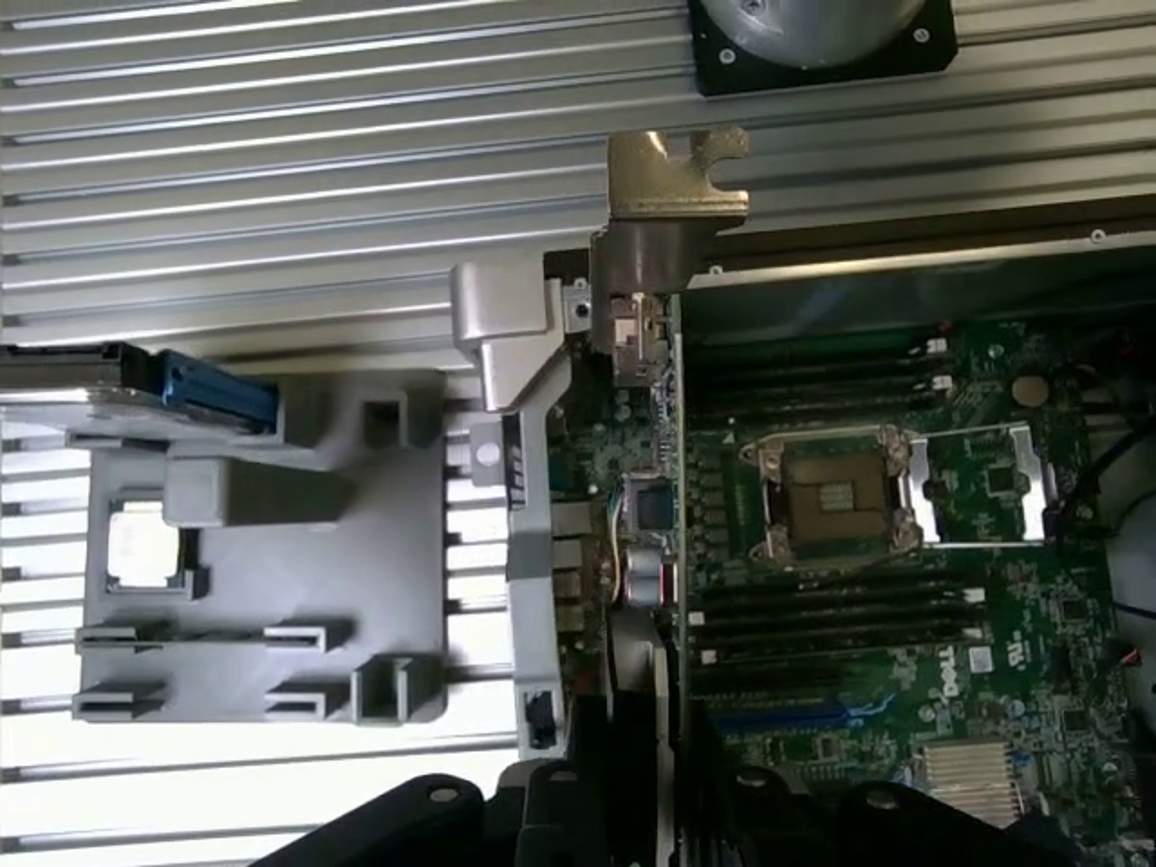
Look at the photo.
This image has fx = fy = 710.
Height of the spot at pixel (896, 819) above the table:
32.5 centimeters
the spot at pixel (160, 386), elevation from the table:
13.6 centimeters
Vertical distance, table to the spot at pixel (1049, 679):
1.8 centimeters
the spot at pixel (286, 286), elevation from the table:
0.0 centimeters
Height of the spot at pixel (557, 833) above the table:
33.3 centimeters
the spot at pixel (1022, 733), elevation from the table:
1.8 centimeters
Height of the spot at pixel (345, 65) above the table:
0.0 centimeters
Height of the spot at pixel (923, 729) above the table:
1.8 centimeters
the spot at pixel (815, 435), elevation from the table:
1.9 centimeters
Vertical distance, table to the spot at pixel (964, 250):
16.8 centimeters
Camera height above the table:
42.4 centimeters
